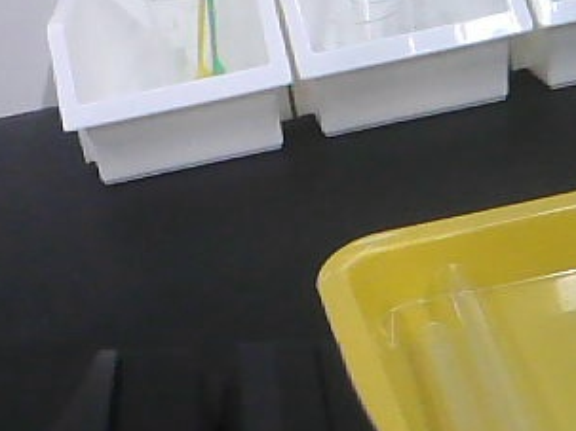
Measured from the camera, the spot at (527, 92) is 26.3in away.
In the real scene, the spot at (187, 10) and the spot at (307, 245) are separated by 13.5in, point to point.
From the lens, the spot at (187, 10) is about 31.3in away.
